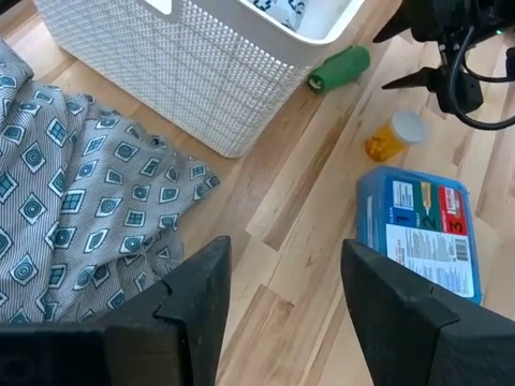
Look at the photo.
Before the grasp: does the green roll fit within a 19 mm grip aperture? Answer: no
